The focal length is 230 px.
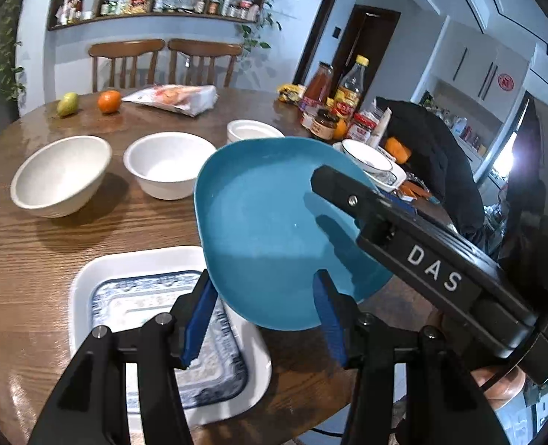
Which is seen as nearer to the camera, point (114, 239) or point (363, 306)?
point (114, 239)

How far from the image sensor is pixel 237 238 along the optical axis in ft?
0.471

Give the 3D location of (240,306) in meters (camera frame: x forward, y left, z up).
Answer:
(0.113, 0.017, -0.044)

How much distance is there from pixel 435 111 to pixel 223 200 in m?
2.969

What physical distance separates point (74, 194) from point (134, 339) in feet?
0.569

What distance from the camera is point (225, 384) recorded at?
13.6 cm

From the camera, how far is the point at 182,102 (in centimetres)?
39.7

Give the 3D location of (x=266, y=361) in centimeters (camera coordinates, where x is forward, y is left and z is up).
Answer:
(14.4, 0.5, -10.1)

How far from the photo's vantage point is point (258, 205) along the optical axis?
15.9cm

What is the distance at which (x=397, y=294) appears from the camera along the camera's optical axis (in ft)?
0.858

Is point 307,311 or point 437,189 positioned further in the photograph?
point 437,189

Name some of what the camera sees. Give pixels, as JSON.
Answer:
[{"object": "wooden counter", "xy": [26, 257]}]

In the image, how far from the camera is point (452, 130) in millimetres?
1775

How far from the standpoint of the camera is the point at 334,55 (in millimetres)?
2796

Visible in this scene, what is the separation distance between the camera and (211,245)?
0.132 metres

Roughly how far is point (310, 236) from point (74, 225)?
10.09 inches

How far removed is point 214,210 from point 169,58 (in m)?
1.397

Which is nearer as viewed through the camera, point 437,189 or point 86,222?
point 86,222
